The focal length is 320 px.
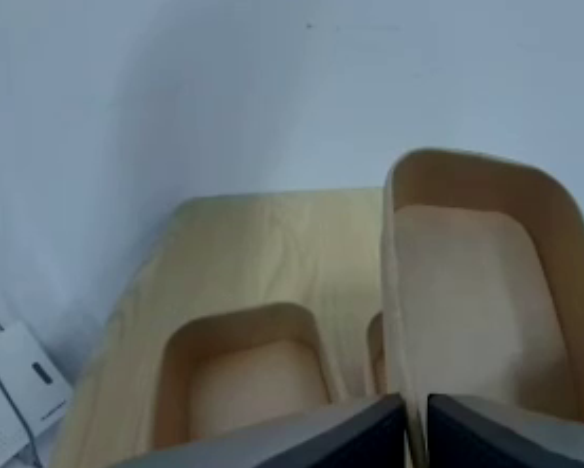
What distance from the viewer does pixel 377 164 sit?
1.573 feet

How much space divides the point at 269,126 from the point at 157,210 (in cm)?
23.1

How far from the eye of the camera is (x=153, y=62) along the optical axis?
43.5cm

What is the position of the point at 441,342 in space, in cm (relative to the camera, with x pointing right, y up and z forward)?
(6.6, -5.2, 13.3)

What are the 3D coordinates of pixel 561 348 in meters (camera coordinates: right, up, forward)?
(0.131, -0.062, 0.117)

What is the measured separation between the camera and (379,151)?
47.0 cm

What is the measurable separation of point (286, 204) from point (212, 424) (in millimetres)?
317

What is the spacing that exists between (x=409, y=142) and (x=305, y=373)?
1.215 feet

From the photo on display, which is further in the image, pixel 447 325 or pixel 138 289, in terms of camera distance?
pixel 138 289

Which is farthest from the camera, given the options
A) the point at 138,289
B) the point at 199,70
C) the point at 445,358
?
the point at 199,70

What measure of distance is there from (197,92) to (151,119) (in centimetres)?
8.2

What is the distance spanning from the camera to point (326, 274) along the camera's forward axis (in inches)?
13.35

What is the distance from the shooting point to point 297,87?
436mm

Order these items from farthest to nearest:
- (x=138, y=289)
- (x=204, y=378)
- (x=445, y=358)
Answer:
(x=138, y=289), (x=204, y=378), (x=445, y=358)

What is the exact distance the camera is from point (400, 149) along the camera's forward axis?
0.464 m

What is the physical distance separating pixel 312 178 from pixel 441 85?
243 mm

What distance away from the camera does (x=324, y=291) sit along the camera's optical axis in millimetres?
318

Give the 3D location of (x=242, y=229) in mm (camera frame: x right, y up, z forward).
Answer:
(-64, 5, 436)

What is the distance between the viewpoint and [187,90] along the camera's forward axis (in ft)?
1.479

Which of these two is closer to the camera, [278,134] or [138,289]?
[138,289]

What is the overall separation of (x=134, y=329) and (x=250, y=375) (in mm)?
135

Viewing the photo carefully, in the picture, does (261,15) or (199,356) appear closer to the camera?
(199,356)

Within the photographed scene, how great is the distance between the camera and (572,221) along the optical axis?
0.121 meters
